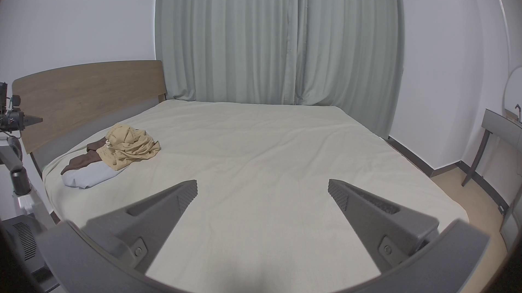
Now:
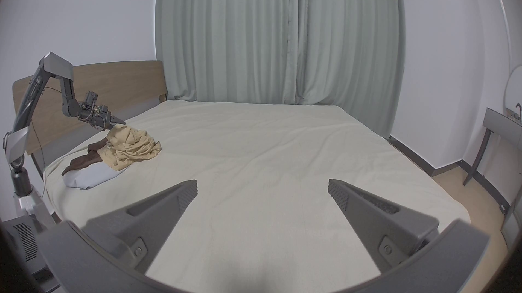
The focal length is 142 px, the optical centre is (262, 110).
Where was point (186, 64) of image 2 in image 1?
[186, 64]
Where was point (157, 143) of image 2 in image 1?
[157, 143]
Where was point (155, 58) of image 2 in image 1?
[154, 58]
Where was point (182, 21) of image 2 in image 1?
[182, 21]
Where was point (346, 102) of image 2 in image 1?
[345, 103]
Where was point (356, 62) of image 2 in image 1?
[355, 63]
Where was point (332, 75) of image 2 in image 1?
[331, 76]
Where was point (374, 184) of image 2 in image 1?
[373, 184]
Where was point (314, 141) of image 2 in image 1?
[313, 142]
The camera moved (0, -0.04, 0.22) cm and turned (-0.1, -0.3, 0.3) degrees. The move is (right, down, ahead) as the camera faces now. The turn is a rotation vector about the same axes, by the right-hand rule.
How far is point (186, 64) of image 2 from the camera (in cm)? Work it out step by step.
In image 1: (186, 64)
Lens distortion: too large to triangulate
Depth ≈ 140.2 cm
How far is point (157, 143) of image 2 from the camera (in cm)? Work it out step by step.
In image 1: (157, 143)
Lens distortion: too large to triangulate
Depth ≈ 58.2 cm
